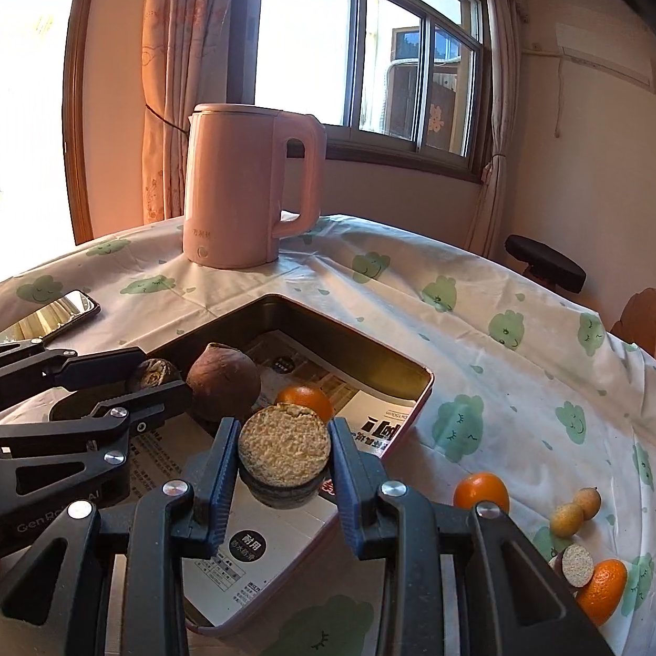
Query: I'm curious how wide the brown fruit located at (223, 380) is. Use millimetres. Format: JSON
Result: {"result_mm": 45}
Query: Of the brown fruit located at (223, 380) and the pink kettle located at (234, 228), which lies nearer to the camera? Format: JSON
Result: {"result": "brown fruit"}
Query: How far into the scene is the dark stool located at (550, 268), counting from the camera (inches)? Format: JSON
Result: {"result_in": 52.4}
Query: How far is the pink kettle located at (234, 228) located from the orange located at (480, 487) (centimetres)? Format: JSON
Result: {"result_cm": 37.2}
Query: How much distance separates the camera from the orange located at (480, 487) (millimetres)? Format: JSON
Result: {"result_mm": 145}
